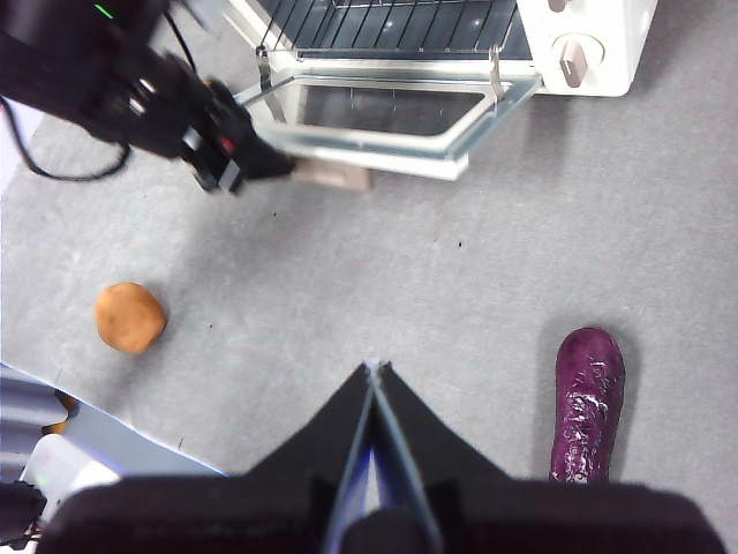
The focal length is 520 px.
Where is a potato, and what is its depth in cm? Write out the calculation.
Location: (130, 317)
Edges: (102, 291), (154, 343)
Size in the image = √((154 - 102)² + (343 - 291)²) = 74 px
Real size ≈ 8.0 cm
Distance from the camera = focal length × real size / size in the image = 520 × 8.0 / 74 = 56.2 cm
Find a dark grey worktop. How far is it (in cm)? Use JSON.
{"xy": [381, 278], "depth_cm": 48.3}
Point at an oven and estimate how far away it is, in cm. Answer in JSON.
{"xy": [577, 39], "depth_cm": 36.6}
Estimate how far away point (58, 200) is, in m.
0.76
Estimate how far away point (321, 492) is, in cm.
6.4
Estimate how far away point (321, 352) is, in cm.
48.4
